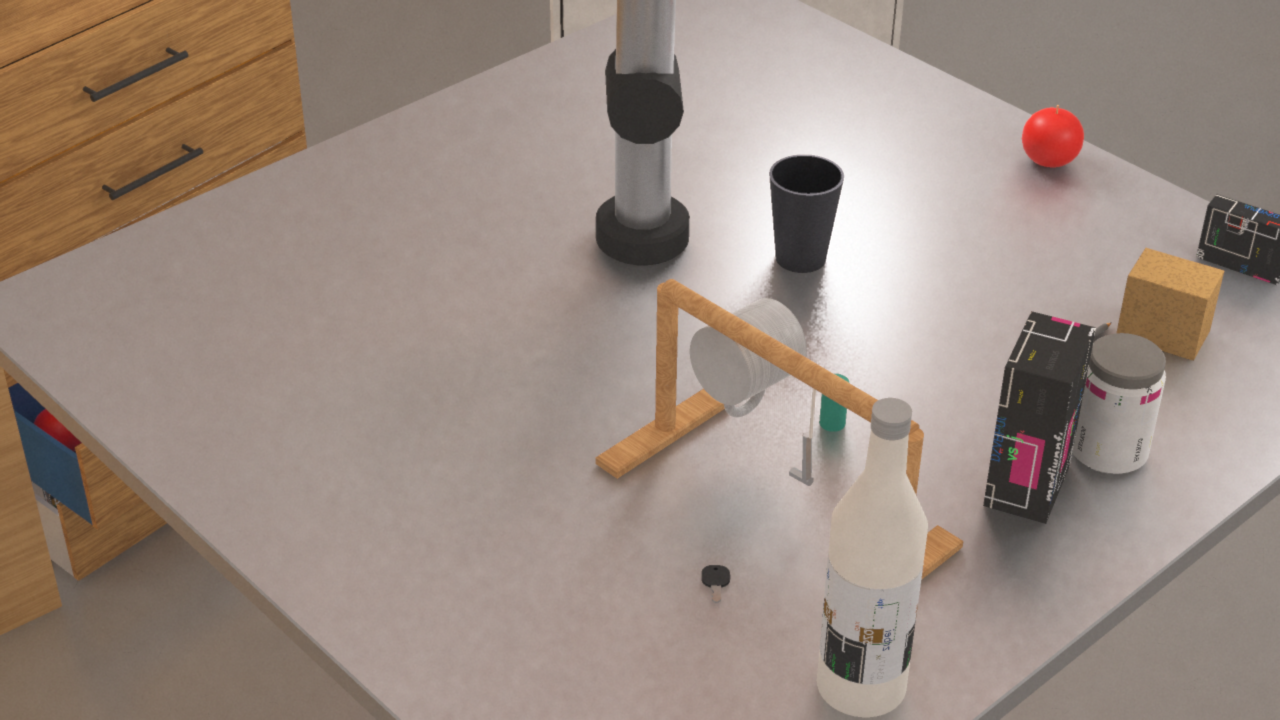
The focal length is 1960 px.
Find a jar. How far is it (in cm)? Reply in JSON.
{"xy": [1120, 403], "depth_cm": 181.5}
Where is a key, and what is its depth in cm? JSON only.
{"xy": [715, 579], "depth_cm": 175.6}
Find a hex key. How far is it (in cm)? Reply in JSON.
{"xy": [806, 462], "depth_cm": 176.5}
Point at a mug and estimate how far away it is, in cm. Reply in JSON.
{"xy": [740, 364], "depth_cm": 177.4}
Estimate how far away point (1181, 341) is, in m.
2.006
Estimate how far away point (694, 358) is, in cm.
182.0
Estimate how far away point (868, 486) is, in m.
1.510
